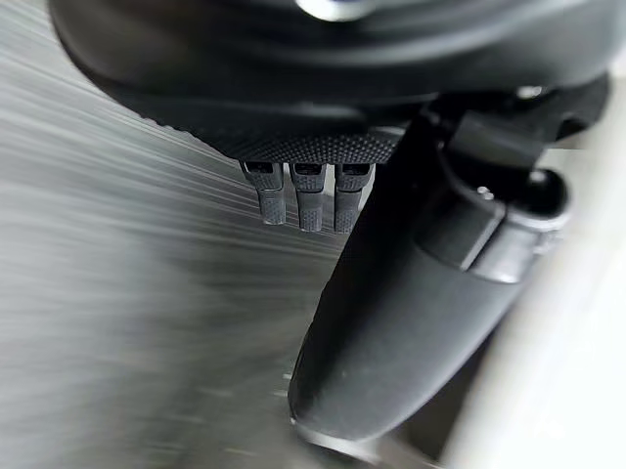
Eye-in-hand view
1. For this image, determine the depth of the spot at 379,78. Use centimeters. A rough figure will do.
Approx. 4 centimeters.
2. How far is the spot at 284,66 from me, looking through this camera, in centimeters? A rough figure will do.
Approx. 4 centimeters.
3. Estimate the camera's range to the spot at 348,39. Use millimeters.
Approx. 38 millimeters.
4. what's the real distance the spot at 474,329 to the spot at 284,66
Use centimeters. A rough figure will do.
Approx. 5 centimeters.
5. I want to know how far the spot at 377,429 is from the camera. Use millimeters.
Approx. 67 millimeters.
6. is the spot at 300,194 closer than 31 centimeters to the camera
Yes.
